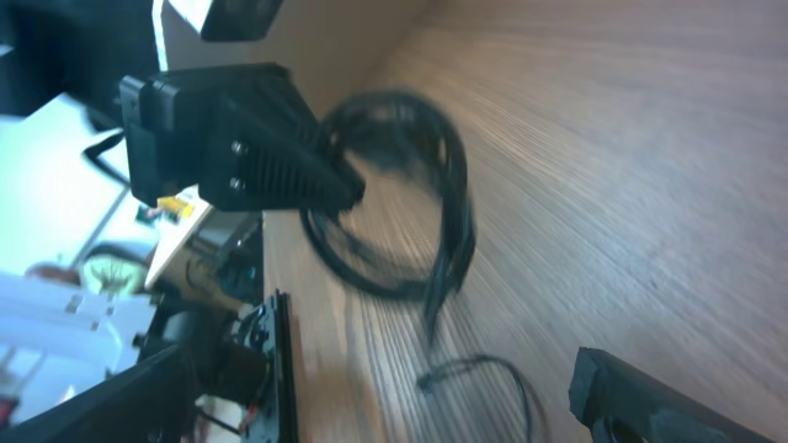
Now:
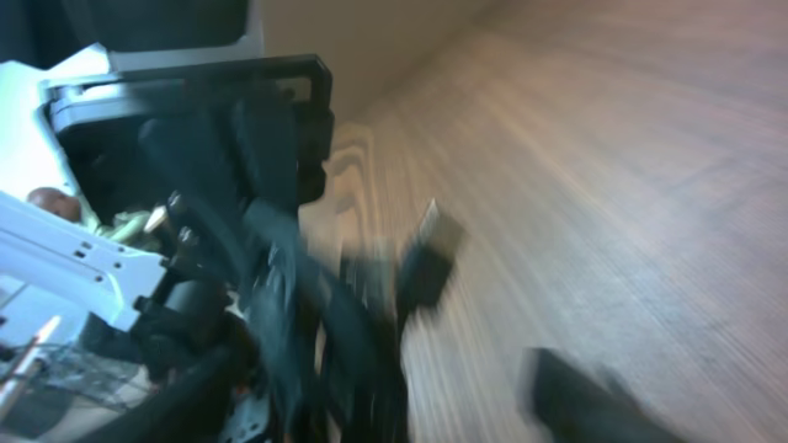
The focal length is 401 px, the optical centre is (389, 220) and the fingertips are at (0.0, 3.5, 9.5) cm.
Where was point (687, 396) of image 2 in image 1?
[637, 321]
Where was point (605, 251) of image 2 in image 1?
[551, 208]
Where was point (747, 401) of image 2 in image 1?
[686, 312]
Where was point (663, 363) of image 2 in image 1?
[613, 297]
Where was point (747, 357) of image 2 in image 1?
[681, 274]
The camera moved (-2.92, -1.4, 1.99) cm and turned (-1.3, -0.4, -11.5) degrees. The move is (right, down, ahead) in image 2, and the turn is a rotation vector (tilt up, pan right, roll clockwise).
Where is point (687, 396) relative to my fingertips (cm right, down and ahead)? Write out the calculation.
In image 1: (637, 321)
Lens distortion: small
Without the rotation = (637, 321) rotated by (1.3, 0.4, 11.5) degrees = (615, 359)
Parallax in x = 615 - 687 = -72 px
Pixels from centre = 615 - 389 = 226 px
Depth = (focal length · move right - pixels from centre · move ahead) / parallax = (401 · (-2.92) - 226 · 1.99) / (-72) = (-1170.92 - 449.74) / (-72) = -1620.66 / (-72) = 22.5 cm
Right of the camera ≈ 17.0 cm
Down from the camera ≈ 10.0 cm
Offset = (right, down, depth) - fingertips = (17.0, 10.0, 22.5) - (0.0, 3.5, 9.5) = (17.0, 6.5, 13.0) cm
Would closing now pinch that exact spot? no
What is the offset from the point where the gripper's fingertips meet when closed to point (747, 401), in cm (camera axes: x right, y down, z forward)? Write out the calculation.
In image 1: (686, 312)
Lens distortion: small
Without the rotation = (686, 312) rotated by (1.3, 0.4, 11.5) degrees = (665, 360)
Parallax in x = 665 - 747 = -82 px
Pixels from centre = 665 - 389 = 276 px
Depth = (focal length · move right - pixels from centre · move ahead) / parallax = (401 · (-2.92) - 276 · 1.99) / (-82) = (-1170.92 - 549.24) / (-82) = -1720.16 / (-82) = 21.0 cm
Right of the camera ≈ 19.0 cm
Down from the camera ≈ 9.6 cm
Offset = (right, down, depth) - fingertips = (19.0, 9.6, 21.0) - (0.0, 3.5, 9.5) = (19.0, 6.1, 11.5) cm
Would closing now pinch that exact spot? no
